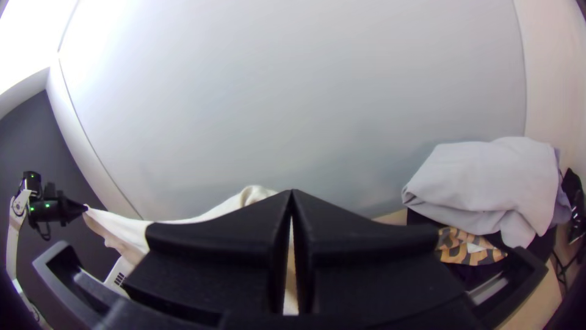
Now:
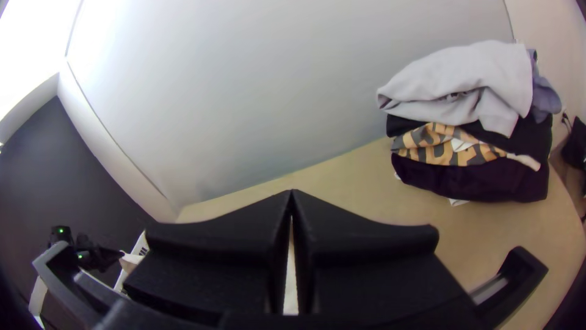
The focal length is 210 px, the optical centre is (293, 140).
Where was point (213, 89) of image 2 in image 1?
[209, 135]
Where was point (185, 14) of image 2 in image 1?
[186, 42]
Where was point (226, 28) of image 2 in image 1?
[232, 69]
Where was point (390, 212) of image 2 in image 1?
hidden
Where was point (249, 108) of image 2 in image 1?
[248, 162]
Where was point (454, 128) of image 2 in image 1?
[475, 236]
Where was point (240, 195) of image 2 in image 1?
hidden
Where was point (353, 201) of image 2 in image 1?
hidden
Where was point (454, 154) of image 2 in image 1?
[467, 254]
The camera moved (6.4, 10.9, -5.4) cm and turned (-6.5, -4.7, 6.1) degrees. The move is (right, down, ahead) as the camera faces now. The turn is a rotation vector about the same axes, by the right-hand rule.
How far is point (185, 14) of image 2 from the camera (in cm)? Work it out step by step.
Match in image 1: (186, 42)
Lens distortion: too large to triangulate
Depth by eye ≈ 49.7 cm
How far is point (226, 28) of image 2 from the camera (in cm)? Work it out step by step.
Match in image 1: (232, 69)
Lens distortion: too large to triangulate
Depth by eye ≈ 51.8 cm
